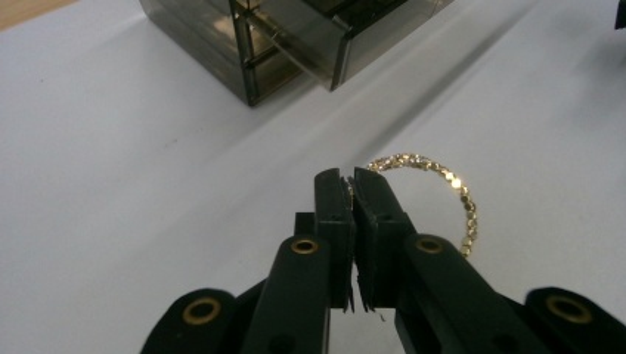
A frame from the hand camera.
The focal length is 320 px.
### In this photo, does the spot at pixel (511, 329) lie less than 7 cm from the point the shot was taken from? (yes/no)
Yes.

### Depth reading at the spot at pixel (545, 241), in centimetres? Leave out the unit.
19

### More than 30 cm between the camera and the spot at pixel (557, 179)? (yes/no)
No.

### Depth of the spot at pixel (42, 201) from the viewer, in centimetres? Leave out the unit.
18

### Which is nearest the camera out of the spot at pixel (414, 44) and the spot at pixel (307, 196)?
spot at pixel (307, 196)

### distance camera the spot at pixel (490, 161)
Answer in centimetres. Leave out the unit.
21

